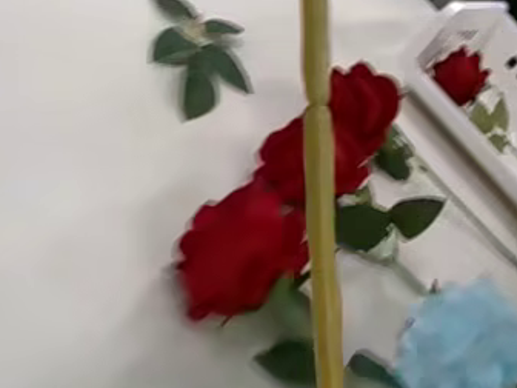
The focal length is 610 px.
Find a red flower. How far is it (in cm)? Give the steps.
Pixel: (463, 73)
Opposite edges: (445, 57), (480, 92)
Size in pixels = √((480 - 445)² + (92 - 57)²) = 49 px
Actual size ≈ 6.6 cm
Depth = focal length × actual size / size in pixels = 610 × 6.6 / 49 = 82.2 cm
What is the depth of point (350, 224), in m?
0.463
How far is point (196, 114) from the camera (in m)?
0.476
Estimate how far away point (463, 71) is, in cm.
78.2
